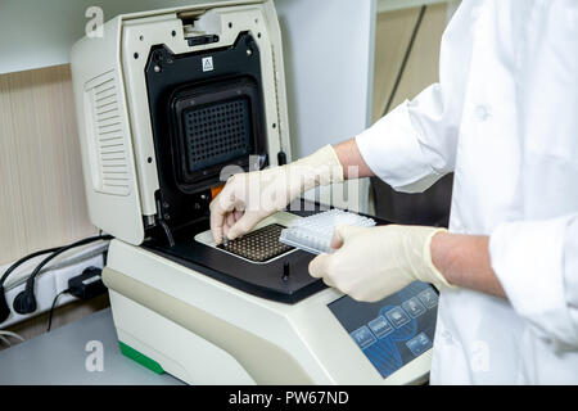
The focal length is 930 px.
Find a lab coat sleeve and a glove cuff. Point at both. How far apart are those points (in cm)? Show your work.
Lab coat sleeve: pixel (411, 143), depth ≈ 142.8 cm
Glove cuff: pixel (429, 261), depth ≈ 119.2 cm
Gap across the image ≈ 16.8 cm
Depth gap = 142.8 − 119.2 = 23.6 cm
Straight-line distance = √(gap across the image² + depth gap²) = √(16.8² + 23.6²) = 29.0 cm
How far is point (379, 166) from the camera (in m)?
1.461
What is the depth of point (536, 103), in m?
1.214
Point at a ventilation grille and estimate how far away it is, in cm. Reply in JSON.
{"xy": [108, 136], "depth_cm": 146.6}
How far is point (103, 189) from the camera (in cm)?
151.2
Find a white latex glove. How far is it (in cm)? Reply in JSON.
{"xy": [378, 261], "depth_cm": 126.0}
